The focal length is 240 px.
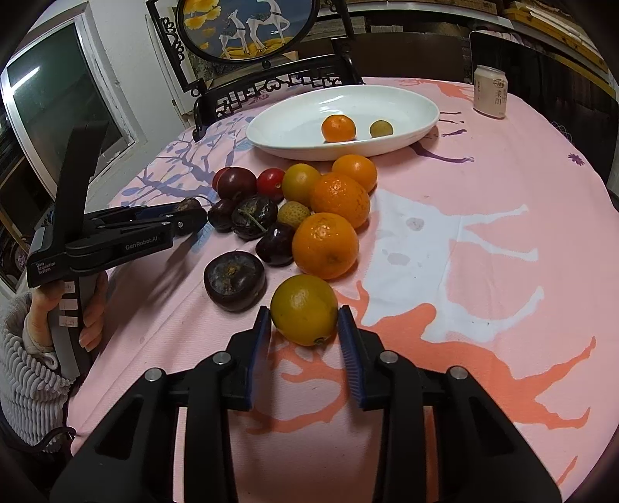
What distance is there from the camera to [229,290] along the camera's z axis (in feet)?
0.47

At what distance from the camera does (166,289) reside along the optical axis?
183 mm

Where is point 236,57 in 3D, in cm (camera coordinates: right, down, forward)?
(-15.1, -42.7, 37.2)

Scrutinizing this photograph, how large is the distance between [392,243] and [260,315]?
101mm

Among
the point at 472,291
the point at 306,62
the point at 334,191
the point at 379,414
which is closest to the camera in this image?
the point at 379,414

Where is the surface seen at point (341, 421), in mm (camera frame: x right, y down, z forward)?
(18, 84, 96)

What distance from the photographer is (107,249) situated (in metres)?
0.11

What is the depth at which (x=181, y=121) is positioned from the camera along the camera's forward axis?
45.70 inches

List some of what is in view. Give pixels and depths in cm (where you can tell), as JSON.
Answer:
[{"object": "drink can", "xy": [490, 97]}, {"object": "dish", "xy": [294, 120], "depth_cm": 33.5}, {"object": "yellow-green citrus", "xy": [305, 308], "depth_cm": 11.3}]

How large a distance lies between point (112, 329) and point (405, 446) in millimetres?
252

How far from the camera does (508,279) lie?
0.374ft

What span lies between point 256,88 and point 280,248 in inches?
18.93

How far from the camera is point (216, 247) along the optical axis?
0.20 metres

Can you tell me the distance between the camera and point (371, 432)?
8.8cm

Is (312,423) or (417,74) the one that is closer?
(312,423)

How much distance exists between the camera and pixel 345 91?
13.46 inches

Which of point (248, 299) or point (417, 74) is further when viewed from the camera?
point (417, 74)

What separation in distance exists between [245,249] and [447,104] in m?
0.42
